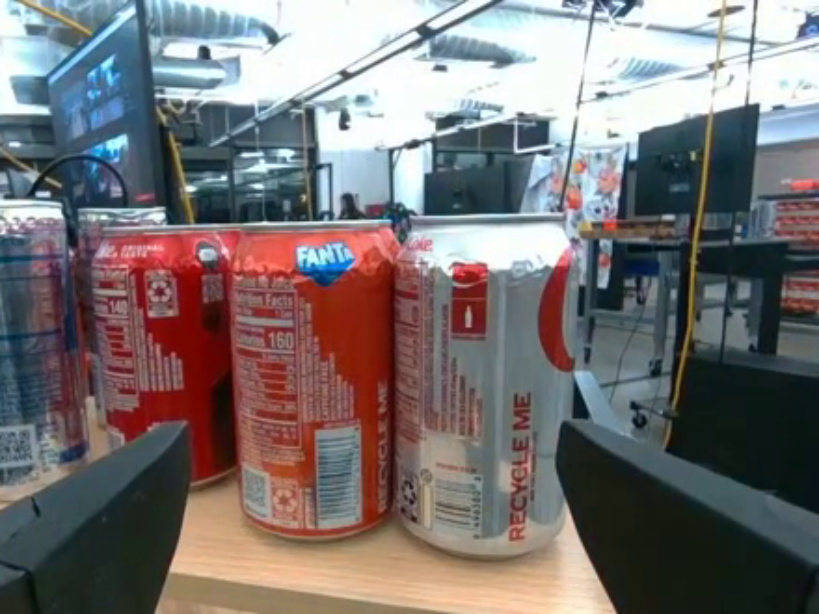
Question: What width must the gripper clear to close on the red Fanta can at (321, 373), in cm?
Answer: It's about 6.1 centimeters across.

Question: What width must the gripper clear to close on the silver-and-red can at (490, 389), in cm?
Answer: It's about 6.2 centimeters across.

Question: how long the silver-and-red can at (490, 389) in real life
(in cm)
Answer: Estimated 12.1 centimeters.

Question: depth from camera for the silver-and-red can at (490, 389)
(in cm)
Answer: The silver-and-red can at (490, 389) sits about 20.3 centimeters away.

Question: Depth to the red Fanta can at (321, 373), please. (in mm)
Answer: The camera is 220 millimeters from the red Fanta can at (321, 373).

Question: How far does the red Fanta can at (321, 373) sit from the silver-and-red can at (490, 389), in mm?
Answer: 60 millimeters or so.

